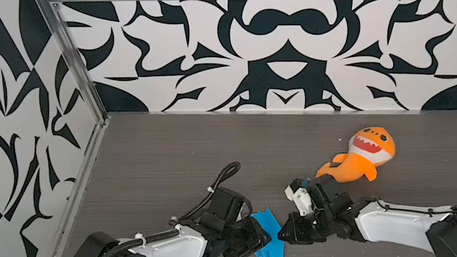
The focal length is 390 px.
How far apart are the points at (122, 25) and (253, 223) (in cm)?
64.9
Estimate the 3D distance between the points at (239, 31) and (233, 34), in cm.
2.0
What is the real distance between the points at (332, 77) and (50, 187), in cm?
84.9
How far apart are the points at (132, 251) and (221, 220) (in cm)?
25.2
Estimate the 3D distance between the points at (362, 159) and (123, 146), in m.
0.721
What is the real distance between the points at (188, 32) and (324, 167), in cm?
53.0
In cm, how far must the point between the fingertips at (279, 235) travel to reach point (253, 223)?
12.2
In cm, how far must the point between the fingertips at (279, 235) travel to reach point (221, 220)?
23.6
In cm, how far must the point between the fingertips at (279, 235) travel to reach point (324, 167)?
26.0
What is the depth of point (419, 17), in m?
1.036
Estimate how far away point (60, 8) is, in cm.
100.3
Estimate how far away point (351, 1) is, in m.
1.008
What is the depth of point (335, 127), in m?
1.283
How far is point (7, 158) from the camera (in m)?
0.852
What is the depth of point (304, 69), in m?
1.166
